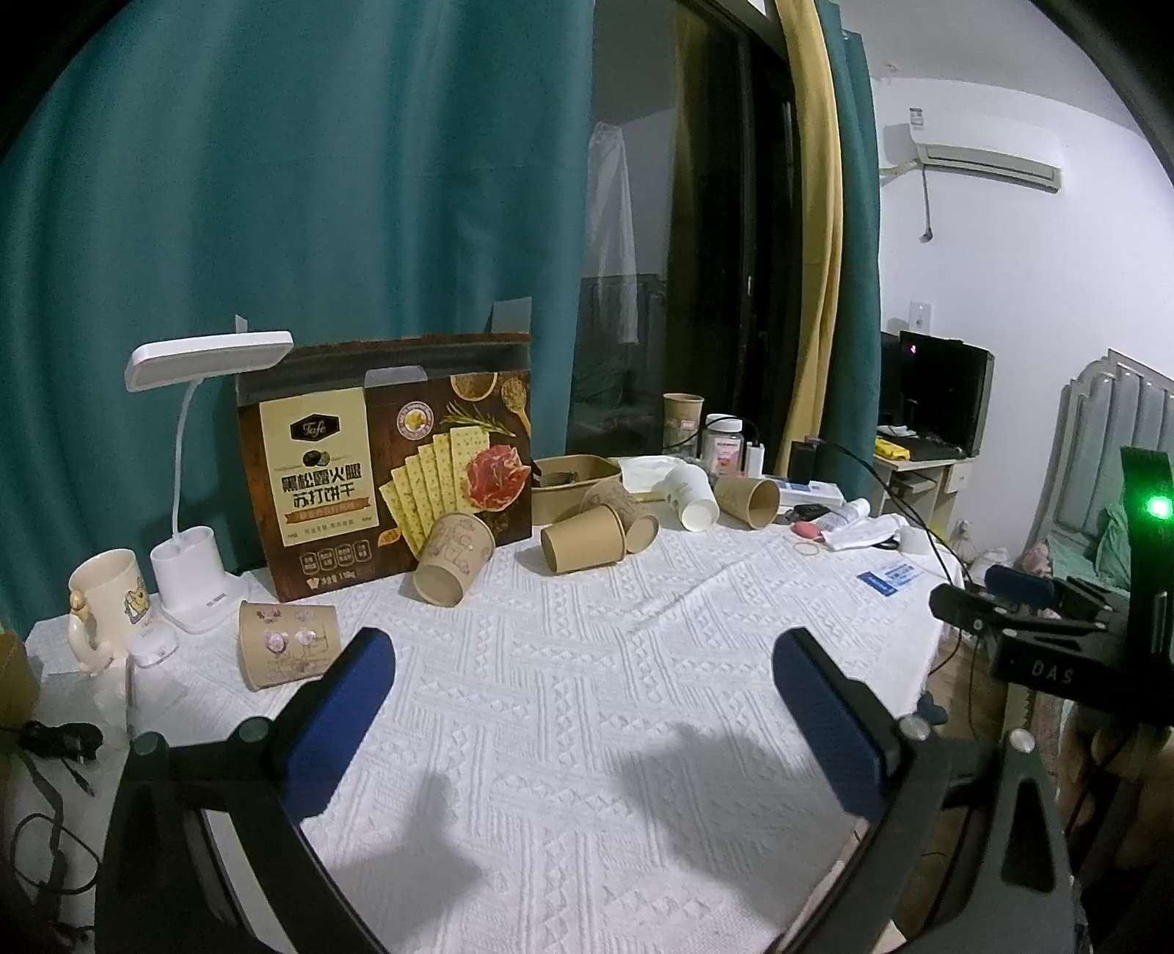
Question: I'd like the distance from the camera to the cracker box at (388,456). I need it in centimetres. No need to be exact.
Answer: 45 centimetres

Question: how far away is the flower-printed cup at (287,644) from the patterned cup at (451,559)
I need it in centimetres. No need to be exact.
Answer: 19 centimetres

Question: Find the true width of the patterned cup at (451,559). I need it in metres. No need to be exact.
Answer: 0.07 metres

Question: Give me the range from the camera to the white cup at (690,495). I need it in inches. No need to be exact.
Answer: 24 inches

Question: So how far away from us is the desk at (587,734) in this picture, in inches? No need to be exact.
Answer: 12 inches

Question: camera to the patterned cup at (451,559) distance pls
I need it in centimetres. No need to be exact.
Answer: 44 centimetres

